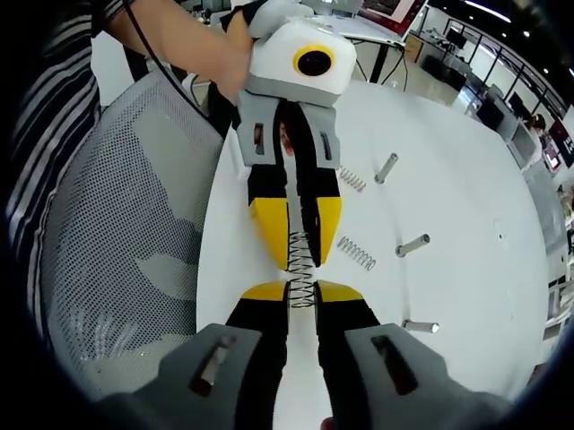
Work out whether the pins at column 412, row 244 or point column 342, row 223 is the more distant one.
Options: the pins at column 412, row 244 | point column 342, row 223

point column 342, row 223

Checking: how far is point column 300, row 220 from my camera right now?
Options: 71 mm | 235 mm | 130 mm | 427 mm

235 mm

How much is the distance from point column 342, row 223 to the pins at column 412, row 244?
Options: 371 mm | 186 mm | 93 mm

93 mm

Can you estimate how far point column 439, row 100 is from point column 431, row 320?
Options: 3236 mm | 1474 mm

3236 mm

how far away is point column 334, row 162 from point column 377, row 271
Options: 50 mm | 151 mm | 262 mm | 87 mm

151 mm

Looking at this photo, what's the depth of point column 334, row 162?
Options: 136 mm | 53 mm | 85 mm

136 mm

